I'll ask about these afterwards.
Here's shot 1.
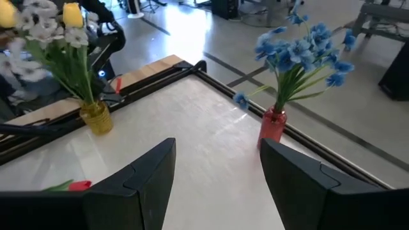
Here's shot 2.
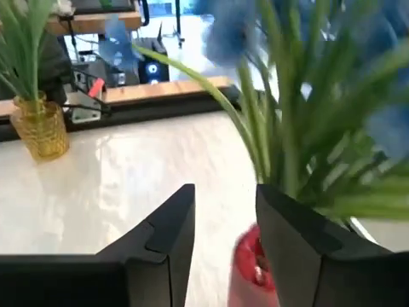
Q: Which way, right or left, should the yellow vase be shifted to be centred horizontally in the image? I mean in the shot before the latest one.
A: Right.
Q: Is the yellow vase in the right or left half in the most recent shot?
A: Left.
